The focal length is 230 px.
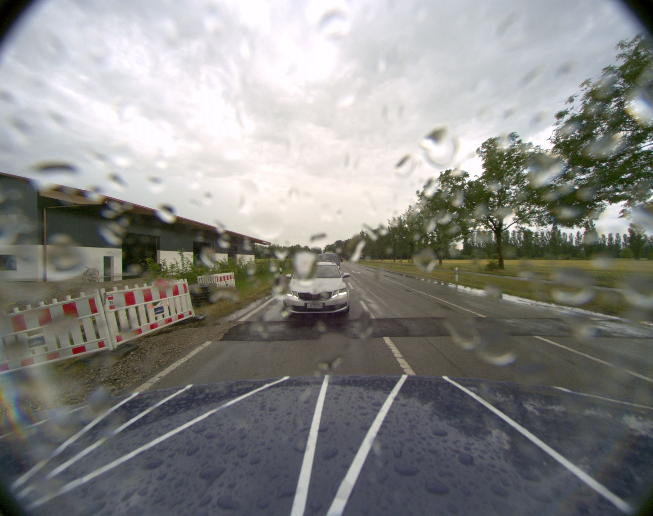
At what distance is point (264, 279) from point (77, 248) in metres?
18.0

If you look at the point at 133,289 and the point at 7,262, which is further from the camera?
the point at 7,262

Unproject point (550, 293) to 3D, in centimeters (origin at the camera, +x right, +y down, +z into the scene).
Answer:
(1019, 152, 1049)

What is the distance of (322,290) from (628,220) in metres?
20.2

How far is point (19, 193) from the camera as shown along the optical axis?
1871cm

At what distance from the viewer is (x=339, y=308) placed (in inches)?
231

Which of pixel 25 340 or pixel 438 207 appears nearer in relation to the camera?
pixel 25 340

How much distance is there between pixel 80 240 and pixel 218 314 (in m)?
25.4

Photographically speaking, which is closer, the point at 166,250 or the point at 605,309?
the point at 605,309

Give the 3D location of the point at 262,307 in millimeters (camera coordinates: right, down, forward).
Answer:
(-2308, 1652, 8093)

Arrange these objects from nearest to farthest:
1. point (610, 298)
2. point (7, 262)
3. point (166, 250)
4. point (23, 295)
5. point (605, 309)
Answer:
point (605, 309) → point (610, 298) → point (23, 295) → point (7, 262) → point (166, 250)

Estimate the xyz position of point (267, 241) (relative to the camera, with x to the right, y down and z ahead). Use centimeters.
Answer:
(-1840, -583, 7001)

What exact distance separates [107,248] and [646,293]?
41.1 metres

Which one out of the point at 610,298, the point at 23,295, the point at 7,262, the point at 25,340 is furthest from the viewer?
the point at 7,262

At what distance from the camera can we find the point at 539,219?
1381 centimetres

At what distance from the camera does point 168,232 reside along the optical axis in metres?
33.9

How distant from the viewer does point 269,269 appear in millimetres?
28723

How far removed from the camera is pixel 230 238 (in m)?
55.2

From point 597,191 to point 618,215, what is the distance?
2123 millimetres

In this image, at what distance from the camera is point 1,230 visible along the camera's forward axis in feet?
61.4

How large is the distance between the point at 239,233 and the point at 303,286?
4567 cm

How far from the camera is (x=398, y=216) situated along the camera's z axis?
4931 centimetres

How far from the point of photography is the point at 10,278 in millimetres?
18758
